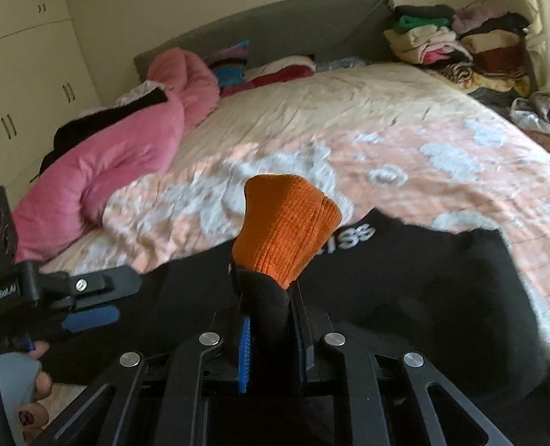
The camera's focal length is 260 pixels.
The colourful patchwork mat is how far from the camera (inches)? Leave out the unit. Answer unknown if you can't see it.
unknown
i need the depth for the point at (68, 94)
Use inches. Leave out the unit.
65.7
Give me the direct distance from the orange cuff at (285, 230) to the point at (361, 87). Use inches. Leave out the unit. Answer unknown if you can't see it.
39.0
